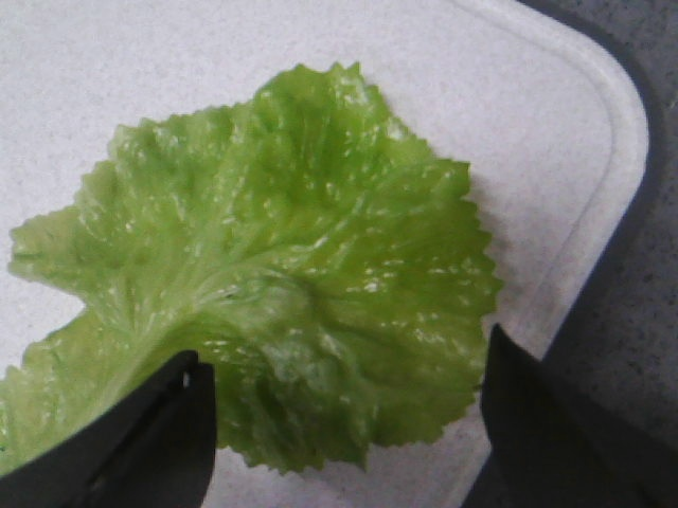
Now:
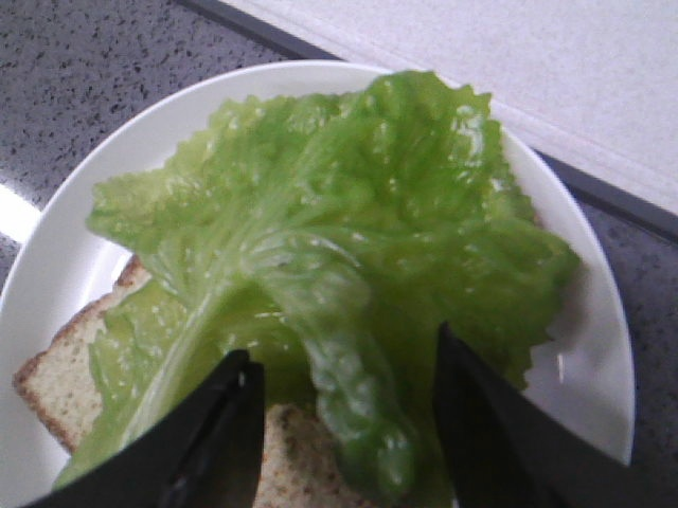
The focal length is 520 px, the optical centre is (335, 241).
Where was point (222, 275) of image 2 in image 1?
moved
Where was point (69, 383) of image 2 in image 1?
out of view
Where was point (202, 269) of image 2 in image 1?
moved
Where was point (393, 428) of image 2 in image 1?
moved
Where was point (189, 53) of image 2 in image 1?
out of view
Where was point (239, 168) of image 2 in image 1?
moved
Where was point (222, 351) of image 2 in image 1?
moved
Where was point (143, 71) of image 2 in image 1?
out of view
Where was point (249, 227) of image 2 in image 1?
moved
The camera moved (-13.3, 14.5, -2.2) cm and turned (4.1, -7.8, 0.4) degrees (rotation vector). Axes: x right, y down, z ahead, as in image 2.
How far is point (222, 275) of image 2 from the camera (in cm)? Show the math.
In image 1: it moved, so can't triangulate
Depth by eye ~ 10.8 cm
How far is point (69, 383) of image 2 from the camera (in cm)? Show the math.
In image 1: out of view, so can't triangulate
Depth by eye ~ 15.4 cm
